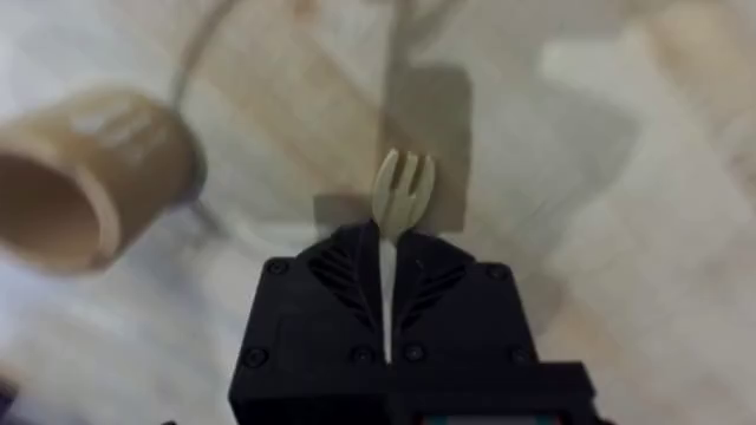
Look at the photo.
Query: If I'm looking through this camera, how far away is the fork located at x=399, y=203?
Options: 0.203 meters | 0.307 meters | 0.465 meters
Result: 0.203 meters
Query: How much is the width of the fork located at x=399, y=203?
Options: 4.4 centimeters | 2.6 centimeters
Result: 2.6 centimeters
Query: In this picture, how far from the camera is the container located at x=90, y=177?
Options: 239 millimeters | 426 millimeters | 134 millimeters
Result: 134 millimeters
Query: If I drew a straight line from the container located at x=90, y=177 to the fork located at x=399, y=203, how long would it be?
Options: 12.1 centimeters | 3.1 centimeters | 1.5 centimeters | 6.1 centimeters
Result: 12.1 centimeters
